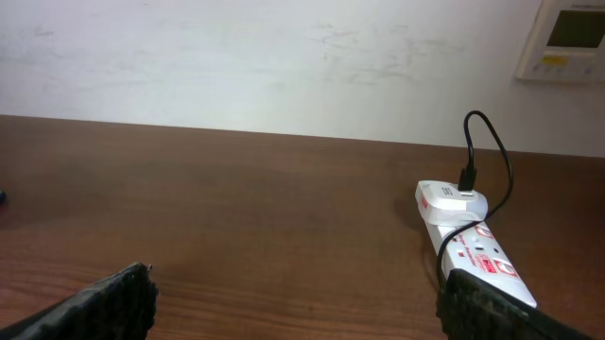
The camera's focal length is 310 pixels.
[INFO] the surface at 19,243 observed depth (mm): 337
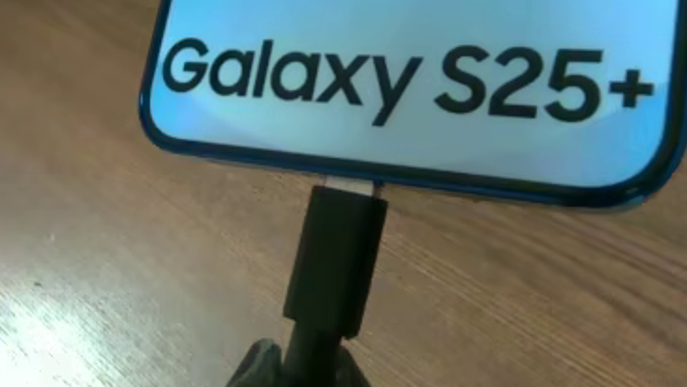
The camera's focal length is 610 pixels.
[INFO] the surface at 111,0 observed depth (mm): 447
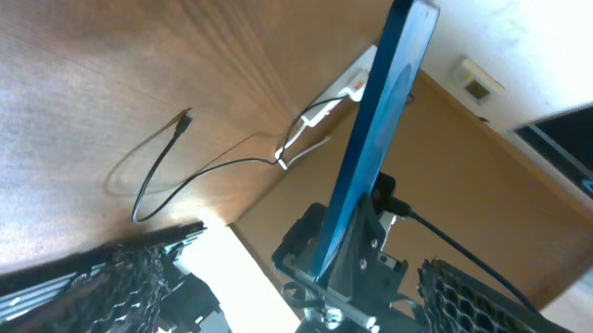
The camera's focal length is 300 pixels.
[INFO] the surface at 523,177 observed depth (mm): 892
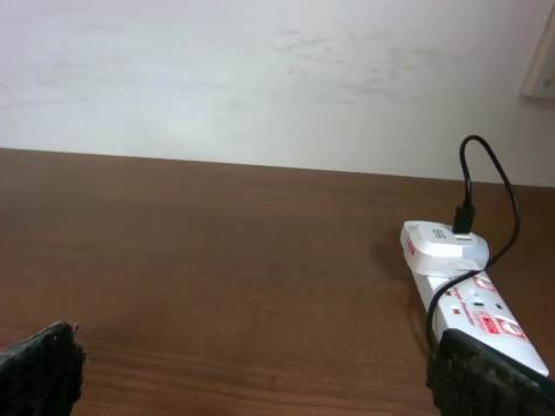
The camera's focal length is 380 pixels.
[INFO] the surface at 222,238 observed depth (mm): 437
